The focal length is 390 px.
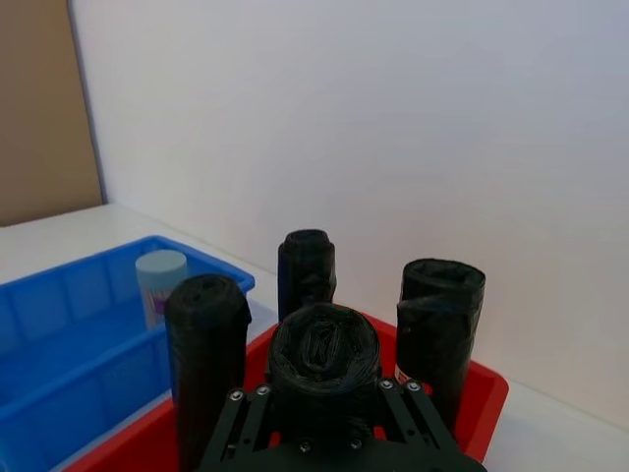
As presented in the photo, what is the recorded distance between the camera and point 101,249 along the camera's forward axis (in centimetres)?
59.7

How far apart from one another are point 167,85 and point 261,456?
1.925 ft

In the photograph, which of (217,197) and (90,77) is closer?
(217,197)

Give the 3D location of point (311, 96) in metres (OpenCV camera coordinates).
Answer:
(-0.002, -0.154, 0.427)

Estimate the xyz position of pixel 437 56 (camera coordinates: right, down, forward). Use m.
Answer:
(0.108, -0.156, 0.333)

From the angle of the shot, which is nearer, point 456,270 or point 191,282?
point 191,282

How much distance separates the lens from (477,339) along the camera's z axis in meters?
0.393

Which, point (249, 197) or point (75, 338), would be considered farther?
point (249, 197)

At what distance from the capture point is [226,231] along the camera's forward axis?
1.957 ft

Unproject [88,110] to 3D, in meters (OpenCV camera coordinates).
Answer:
(-0.433, -0.243, 0.742)

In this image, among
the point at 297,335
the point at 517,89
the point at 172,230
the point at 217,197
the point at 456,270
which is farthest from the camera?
the point at 172,230

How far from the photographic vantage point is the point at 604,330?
316 millimetres

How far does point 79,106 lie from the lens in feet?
2.368

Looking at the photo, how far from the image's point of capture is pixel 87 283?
1.379 ft

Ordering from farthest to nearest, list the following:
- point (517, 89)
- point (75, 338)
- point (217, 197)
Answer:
1. point (217, 197)
2. point (75, 338)
3. point (517, 89)

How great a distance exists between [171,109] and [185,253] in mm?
267

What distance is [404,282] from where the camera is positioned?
0.228 metres

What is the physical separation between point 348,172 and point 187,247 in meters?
0.206

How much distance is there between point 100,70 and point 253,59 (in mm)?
377

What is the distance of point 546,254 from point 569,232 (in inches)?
1.01

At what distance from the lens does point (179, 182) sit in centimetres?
63.8

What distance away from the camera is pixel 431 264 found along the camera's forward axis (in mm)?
235

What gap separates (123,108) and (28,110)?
0.528 ft
